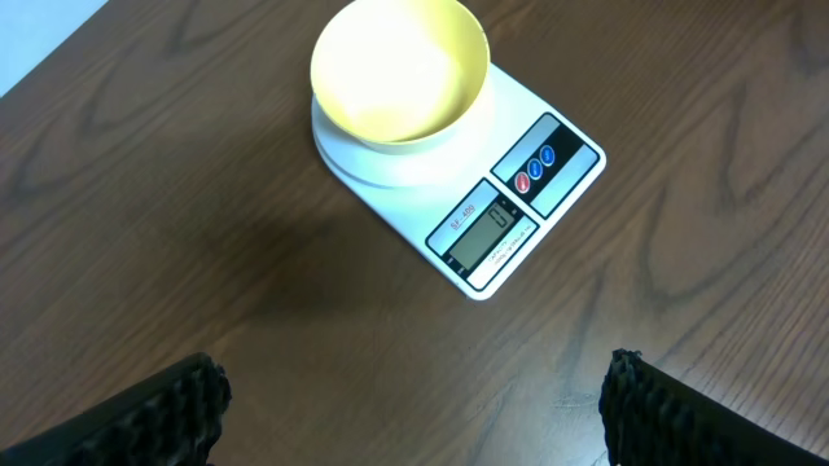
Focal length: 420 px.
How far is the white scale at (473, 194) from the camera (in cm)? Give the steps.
True size ≈ 15.0 cm
Edge pixels: (384, 218), (509, 78)
Size in the image = √((509 - 384)² + (218 - 78)²) = 188 px
Depth = focal length · true size / size in the image = 420 · 15.0 / 188 = 33.5 cm
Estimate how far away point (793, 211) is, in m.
0.312
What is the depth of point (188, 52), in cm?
40.1
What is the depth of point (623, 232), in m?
0.319
